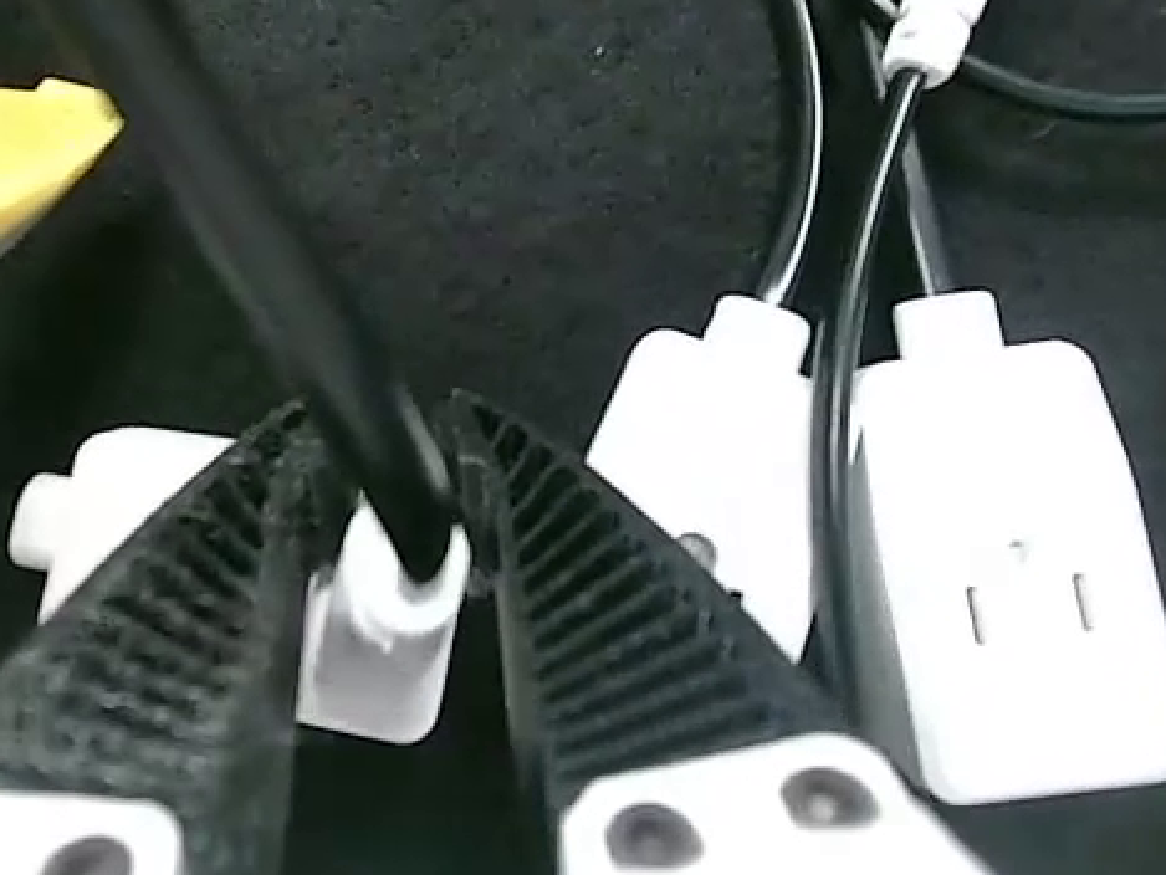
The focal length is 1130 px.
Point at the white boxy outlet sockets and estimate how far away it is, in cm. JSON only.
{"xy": [1015, 555], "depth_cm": 13.5}
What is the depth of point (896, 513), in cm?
13.7
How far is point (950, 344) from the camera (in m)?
0.14
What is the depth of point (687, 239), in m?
0.15
